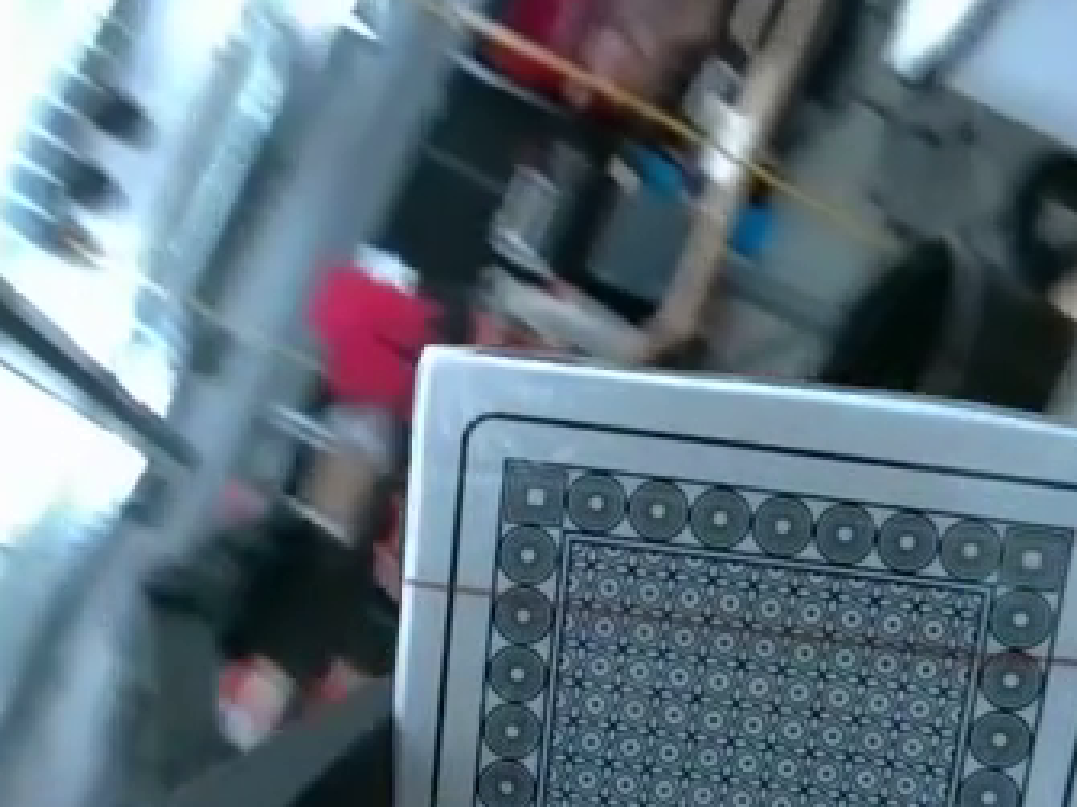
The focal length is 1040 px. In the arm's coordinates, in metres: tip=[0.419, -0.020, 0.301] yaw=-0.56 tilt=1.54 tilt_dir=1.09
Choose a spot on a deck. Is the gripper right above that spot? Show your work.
Deck: pixel (776, 776)
Spot straight below the gripper: right of the picture
Offset right in the picture: about 0.002 m
Offset up in the picture: about -0.011 m
Picture right, in the arm's axes = (cos(yaw), sin(yaw)) = (cos(-0.56), sin(-0.56)) = (0.847, -0.531)
Picture up, in the arm's axes = (-sin(yaw), cos(yaw)) = (0.531, 0.847)
Move = offset right * picture right + offset up * picture up = 0.002 * (0.847, -0.531) + (-0.011) * (0.531, 0.847) = (-0.004, -0.010) m
New position = tip + move = (0.419, -0.020) + (-0.004, -0.010) = (0.415, -0.030) m
Distance to move = sqrt((-0.004)^2 + (-0.010)^2) = 0.011 m
Lined up (within 0.02 m)? 0.011 < 0.02, so yes
